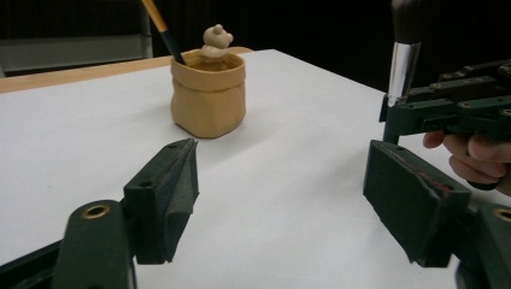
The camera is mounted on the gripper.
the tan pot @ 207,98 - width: 2.9 inches
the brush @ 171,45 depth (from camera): 9.4 inches
